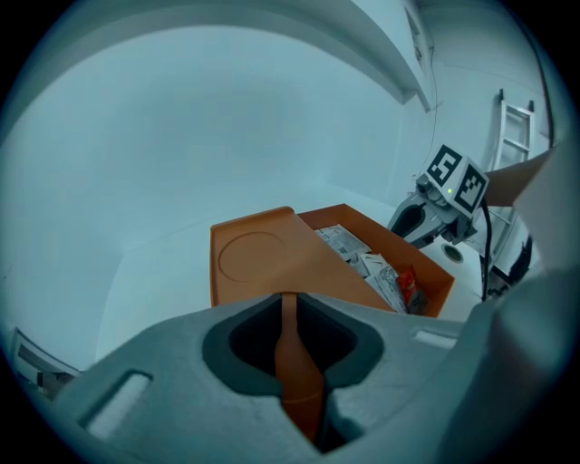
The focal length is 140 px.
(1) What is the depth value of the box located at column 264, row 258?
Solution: 5.8 inches
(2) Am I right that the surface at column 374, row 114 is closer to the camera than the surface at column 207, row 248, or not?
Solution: no
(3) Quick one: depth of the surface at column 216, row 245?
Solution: 6.3 inches
